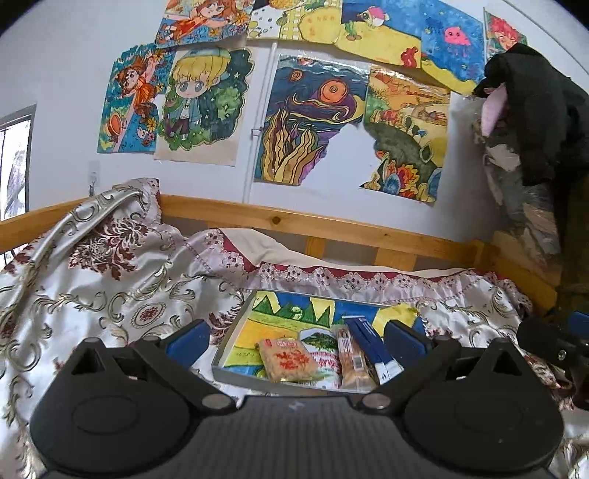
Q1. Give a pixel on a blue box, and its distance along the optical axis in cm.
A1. (372, 345), 41 cm

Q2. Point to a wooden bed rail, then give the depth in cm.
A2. (331, 228), 69 cm

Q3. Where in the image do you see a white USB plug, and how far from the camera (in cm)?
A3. This photo doesn't show any white USB plug.

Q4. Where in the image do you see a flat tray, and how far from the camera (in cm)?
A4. (229, 343), 44 cm

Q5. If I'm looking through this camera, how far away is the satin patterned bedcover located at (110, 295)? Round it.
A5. Roughly 40 cm from the viewpoint.

